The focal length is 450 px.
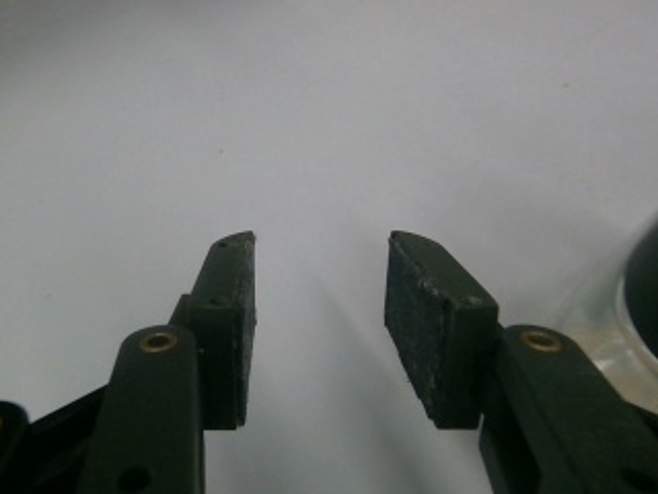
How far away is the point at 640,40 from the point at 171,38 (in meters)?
0.215

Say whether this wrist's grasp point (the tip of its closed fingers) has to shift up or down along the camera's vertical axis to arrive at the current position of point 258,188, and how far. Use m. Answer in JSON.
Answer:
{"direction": "up", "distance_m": 0.031}

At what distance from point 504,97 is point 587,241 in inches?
2.67

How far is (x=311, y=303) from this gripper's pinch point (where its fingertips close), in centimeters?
4.7

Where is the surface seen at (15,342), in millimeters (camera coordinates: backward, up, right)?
(-165, -38, -124)

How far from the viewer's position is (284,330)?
15.4 centimetres

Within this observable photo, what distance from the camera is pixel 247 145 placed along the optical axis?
193 millimetres

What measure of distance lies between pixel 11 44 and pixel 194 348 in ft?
0.959

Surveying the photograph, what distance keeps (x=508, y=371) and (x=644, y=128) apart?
148 mm

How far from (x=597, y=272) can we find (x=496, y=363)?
9.7cm

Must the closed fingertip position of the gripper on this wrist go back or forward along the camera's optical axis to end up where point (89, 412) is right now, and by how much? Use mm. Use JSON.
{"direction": "back", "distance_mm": 49}

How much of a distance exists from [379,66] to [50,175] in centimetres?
16.3

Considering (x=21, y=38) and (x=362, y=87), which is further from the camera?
(x=21, y=38)

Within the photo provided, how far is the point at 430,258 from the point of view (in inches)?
3.55

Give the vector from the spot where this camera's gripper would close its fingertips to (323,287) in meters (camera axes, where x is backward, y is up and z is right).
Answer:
(-0.047, -0.008, 0.000)

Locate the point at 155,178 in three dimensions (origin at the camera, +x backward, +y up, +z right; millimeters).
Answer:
(-192, 31, -77)

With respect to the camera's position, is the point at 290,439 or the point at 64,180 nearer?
the point at 290,439

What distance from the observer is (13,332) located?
0.167 meters

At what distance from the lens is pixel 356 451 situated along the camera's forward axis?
13.5 cm

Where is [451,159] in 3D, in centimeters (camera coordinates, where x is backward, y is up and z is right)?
(-17.6, 3.3, 4.6)

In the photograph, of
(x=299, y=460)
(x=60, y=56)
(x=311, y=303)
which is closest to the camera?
(x=299, y=460)

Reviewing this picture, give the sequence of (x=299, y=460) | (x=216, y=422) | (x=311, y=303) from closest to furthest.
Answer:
(x=216, y=422) < (x=299, y=460) < (x=311, y=303)

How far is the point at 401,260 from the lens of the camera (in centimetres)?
9.5

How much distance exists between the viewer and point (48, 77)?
235 mm

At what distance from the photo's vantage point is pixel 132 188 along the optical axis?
0.629 ft

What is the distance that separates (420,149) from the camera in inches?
7.10

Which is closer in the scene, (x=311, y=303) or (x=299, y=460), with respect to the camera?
(x=299, y=460)
